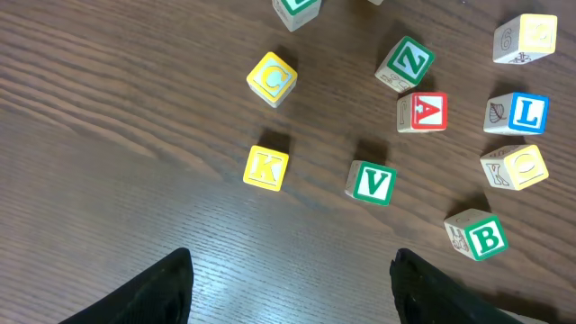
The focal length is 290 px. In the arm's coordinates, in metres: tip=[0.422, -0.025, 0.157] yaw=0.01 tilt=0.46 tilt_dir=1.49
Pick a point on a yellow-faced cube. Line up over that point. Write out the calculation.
Yellow-faced cube: at (266, 165)
Spot straight below the gripper: (280, 201)
Error right in the picture ≈ -0.011 m
Error up in the picture ≈ 0.032 m
Picture right, in the arm's axes = (cos(yaw), sin(yaw)) = (cos(0.01), sin(0.01)) = (1.000, 0.010)
Picture up, in the arm's axes = (-sin(yaw), cos(yaw)) = (-0.010, 1.000)
Move = error right × picture right + error up × picture up = -0.011 × (1.000, 0.010) + 0.032 × (-0.010, 1.000) = (-0.011, 0.032) m
Goal = tip + move = (0.422, -0.025) + (-0.011, 0.032) = (0.411, 0.007) m
Length of the move = √((-0.011)² + 0.032²) = 0.034 m
Lined up before moving (within 0.02 m)? 0.034 ≥ 0.02, so no
